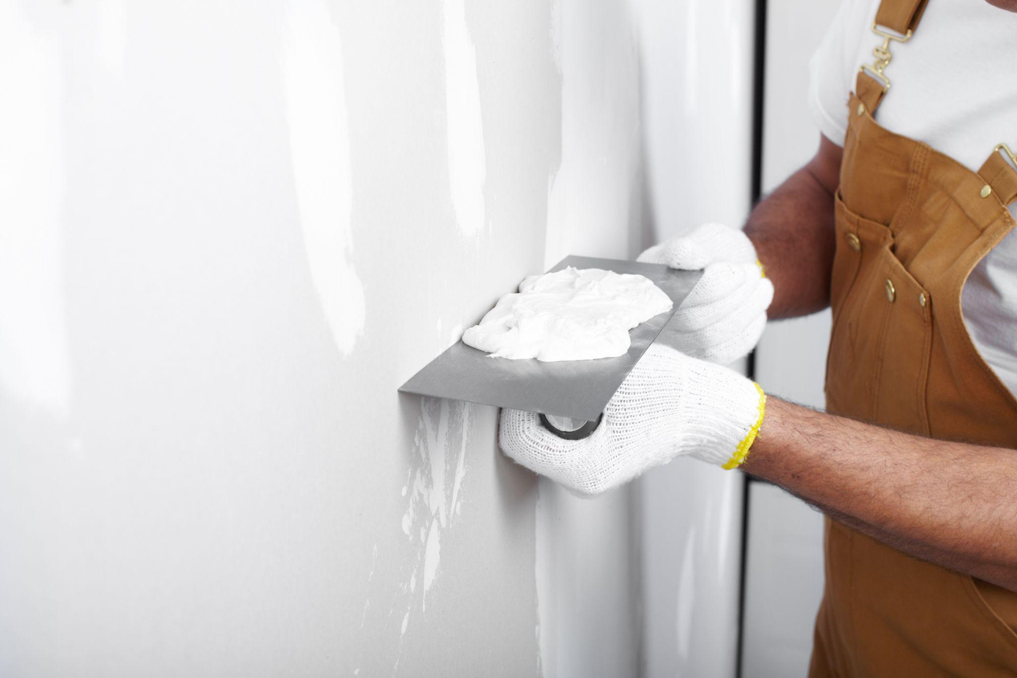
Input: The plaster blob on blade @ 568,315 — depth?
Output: 67.5 cm
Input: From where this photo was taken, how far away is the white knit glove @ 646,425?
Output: 71.2 cm
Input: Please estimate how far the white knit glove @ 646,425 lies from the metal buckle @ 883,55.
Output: 37.9 cm
